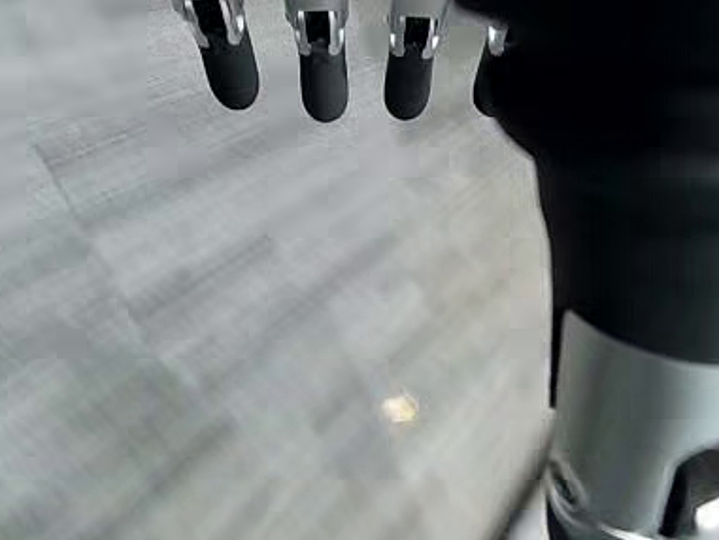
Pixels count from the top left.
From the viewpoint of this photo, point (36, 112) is fifty-eight centimetres away.
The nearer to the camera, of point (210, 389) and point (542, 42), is point (542, 42).
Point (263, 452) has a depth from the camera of seventy-seven centimetres.
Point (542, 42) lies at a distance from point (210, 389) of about seventy-one centimetres.
